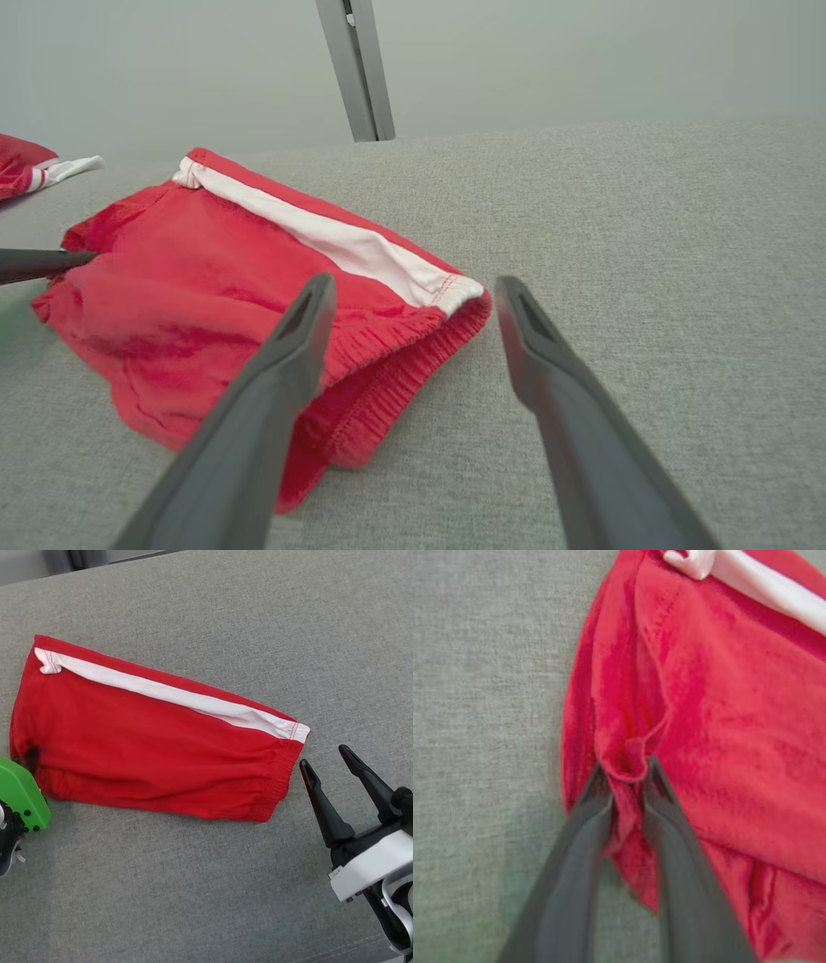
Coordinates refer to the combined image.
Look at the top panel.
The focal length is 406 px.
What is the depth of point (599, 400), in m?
0.069
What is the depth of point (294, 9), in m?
0.598
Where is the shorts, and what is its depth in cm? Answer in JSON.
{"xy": [220, 287], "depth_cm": 23.1}
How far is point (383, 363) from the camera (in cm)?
16.7
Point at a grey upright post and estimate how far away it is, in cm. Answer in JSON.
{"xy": [355, 49], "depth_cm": 64.1}
